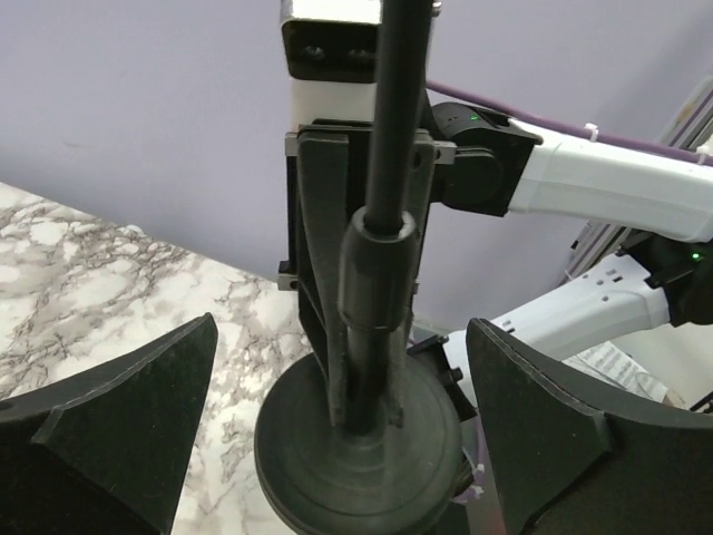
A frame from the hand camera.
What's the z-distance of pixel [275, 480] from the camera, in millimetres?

Its depth is about 204 mm.

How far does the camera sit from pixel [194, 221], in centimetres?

Roughly 68.7 cm.

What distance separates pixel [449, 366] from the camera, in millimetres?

423 mm.

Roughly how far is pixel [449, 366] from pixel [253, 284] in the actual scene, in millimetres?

Approximately 347 mm.

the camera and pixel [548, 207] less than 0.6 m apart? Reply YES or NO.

YES

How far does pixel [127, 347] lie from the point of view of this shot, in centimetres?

I'd estimate 47.7 cm.

